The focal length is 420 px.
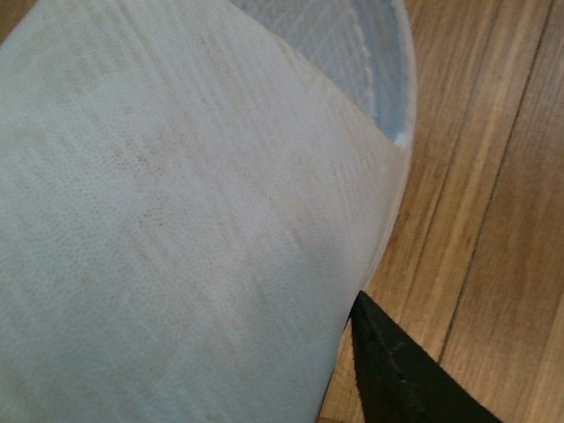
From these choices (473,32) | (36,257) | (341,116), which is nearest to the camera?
(36,257)

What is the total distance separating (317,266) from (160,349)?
3.1 centimetres

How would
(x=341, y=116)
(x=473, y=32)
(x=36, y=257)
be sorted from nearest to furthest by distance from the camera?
(x=36, y=257), (x=341, y=116), (x=473, y=32)

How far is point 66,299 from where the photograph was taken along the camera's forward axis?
2.35 inches

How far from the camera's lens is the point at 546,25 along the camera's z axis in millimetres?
141

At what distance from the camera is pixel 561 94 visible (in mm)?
142

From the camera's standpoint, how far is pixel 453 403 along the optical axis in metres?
0.066

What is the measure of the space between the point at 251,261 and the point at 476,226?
0.302 ft

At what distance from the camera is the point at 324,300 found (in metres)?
0.079

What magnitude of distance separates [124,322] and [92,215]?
0.66 inches

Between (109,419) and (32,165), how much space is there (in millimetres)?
40

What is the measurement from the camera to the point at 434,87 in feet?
0.411

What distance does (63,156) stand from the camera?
2.47 inches

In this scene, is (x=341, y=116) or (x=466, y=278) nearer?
(x=341, y=116)

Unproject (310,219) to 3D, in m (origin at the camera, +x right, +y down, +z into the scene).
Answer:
(0.005, 0.002, 0.077)

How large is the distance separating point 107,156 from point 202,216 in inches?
0.69

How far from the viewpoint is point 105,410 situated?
0.196 ft

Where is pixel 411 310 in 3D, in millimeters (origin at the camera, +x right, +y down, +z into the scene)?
(39, 30, 126)

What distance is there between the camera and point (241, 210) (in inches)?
2.75

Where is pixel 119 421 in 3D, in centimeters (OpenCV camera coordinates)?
(-2.4, 3.1, 6.0)

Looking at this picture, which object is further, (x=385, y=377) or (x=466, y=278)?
(x=466, y=278)

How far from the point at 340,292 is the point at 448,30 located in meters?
0.093

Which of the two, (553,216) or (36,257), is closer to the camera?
(36,257)
